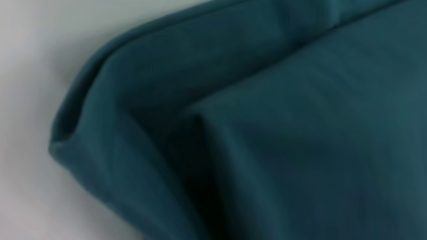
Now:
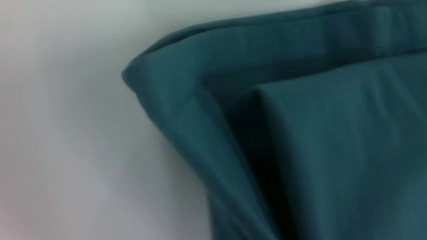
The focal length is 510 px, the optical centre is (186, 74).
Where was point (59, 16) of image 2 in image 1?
out of view
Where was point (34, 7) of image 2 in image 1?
out of view
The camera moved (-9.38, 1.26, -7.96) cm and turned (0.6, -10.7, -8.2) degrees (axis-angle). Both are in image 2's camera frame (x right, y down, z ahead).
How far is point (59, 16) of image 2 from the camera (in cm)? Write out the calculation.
Match in image 1: out of view, so can't triangulate
Depth ≈ 22.6 cm
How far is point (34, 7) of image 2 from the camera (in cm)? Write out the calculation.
Match in image 1: out of view, so can't triangulate
Depth ≈ 22.3 cm
